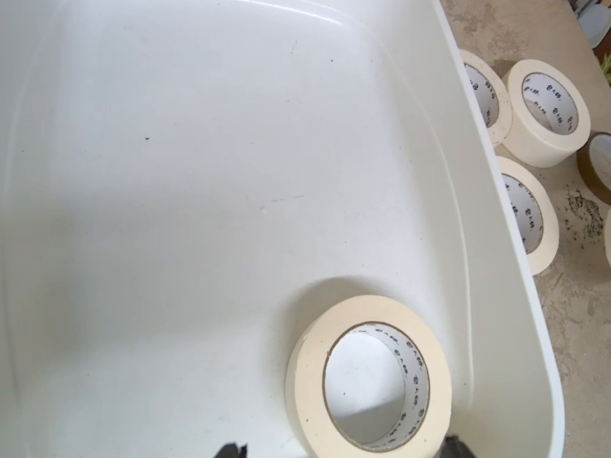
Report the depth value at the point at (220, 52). About 36.8 cm.
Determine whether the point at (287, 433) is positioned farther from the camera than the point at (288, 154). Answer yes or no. No.
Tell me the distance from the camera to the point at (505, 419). About 24.1 cm.
